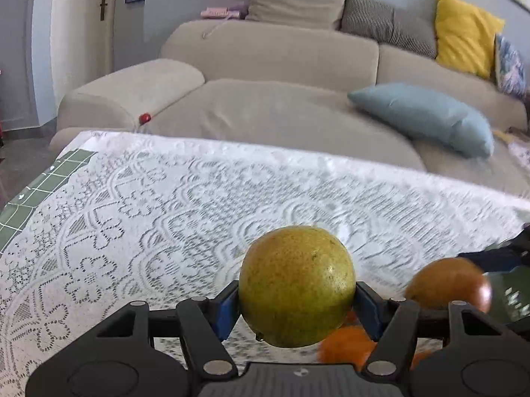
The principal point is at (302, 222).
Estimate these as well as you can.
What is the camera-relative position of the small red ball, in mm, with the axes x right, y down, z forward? (-411, -271, 620)
